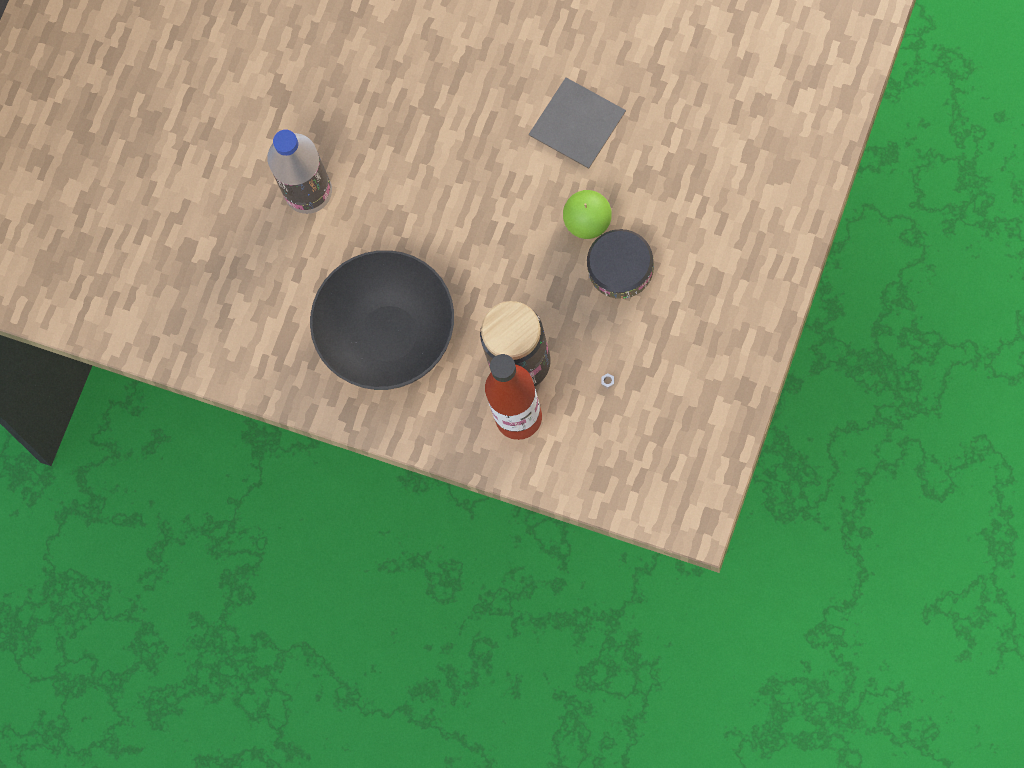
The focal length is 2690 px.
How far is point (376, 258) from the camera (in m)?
3.440
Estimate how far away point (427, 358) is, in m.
3.432
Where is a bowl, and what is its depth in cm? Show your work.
Pixel: (382, 320)
Opposite edges: (310, 320), (453, 320)
Span in pixels = 453 - 310 = 143 px
Physical span: about 18.2 cm
Distance from the camera = focal length * physical span / span in pixels = 2690 * 18.2 / 143 = 342.4 cm
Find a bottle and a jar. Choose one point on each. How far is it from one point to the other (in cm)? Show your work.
Bottle: pixel (299, 172), depth: about 339.3 cm
Jar: pixel (516, 338), depth: about 329.6 cm
Difference in the image plane: about 34.5 cm
Depth difference = 339.3 - 329.6 = 9.7 cm
Total distance = sqrt(difference in the image plane^2 + depth difference^2) = sqrt(34.5^2 + 9.7^2) = 35.8 cm
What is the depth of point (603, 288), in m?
3.427
